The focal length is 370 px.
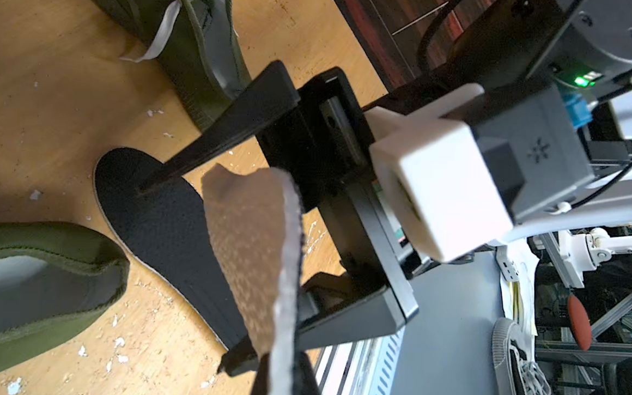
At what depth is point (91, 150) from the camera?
284 mm

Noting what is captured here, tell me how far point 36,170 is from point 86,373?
14.4 cm

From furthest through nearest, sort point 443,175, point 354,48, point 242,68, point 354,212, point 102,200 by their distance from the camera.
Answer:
point 354,48 > point 242,68 > point 102,200 > point 354,212 > point 443,175

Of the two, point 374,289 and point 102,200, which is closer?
point 374,289

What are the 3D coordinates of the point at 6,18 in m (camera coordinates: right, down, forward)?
(-0.241, -0.131, 0.247)

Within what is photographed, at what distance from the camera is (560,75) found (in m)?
0.18

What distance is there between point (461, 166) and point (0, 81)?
31.3 centimetres

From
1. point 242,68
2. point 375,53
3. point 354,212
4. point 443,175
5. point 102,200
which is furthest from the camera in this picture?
point 375,53

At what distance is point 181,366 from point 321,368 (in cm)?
17.9

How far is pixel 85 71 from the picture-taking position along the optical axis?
0.29 metres

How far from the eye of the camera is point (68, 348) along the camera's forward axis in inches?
9.95

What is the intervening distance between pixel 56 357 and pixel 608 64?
1.164ft

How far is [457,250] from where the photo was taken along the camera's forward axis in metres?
0.11

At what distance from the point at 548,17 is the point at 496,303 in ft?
2.89

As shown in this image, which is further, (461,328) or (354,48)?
(461,328)

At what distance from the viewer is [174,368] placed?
312mm

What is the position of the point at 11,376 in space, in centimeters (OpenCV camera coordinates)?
(-19.7, 10.7, 22.6)

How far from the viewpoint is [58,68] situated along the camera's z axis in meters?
0.27

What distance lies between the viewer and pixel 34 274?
215 mm

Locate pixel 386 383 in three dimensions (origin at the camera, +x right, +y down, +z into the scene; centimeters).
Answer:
(9.0, 22.8, 52.9)

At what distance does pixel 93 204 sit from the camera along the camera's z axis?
0.28 m

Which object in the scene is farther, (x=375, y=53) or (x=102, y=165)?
(x=375, y=53)

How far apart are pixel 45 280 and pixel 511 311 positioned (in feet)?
3.23
